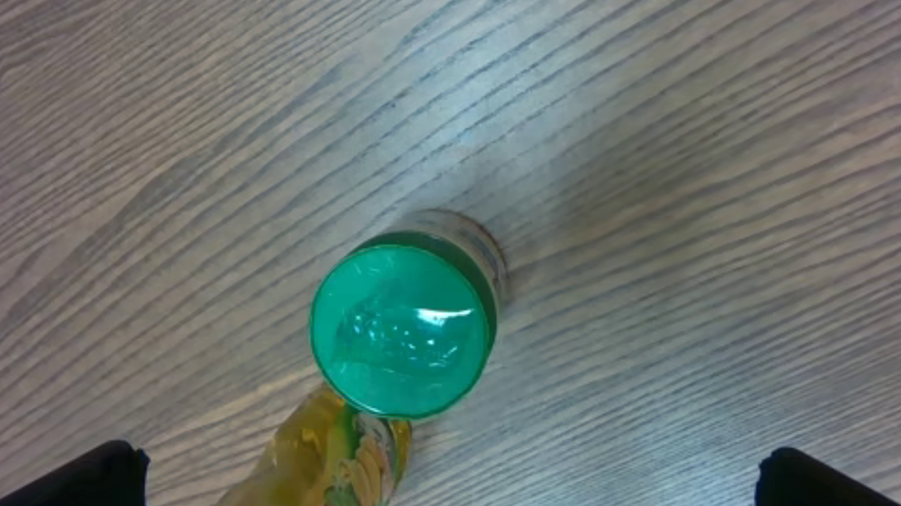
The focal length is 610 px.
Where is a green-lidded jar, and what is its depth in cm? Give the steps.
Location: (407, 301)
Edges: (351, 252), (476, 377)
Span in the image = sqrt((476 - 351)^2 + (377 - 252)^2) = 177 px
Physical span ≈ 6.1 cm
Distance = focal length * physical span / span in the image = 610 * 6.1 / 177 = 21.0 cm
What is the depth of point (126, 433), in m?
0.335
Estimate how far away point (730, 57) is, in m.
0.259
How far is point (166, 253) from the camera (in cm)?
31.0
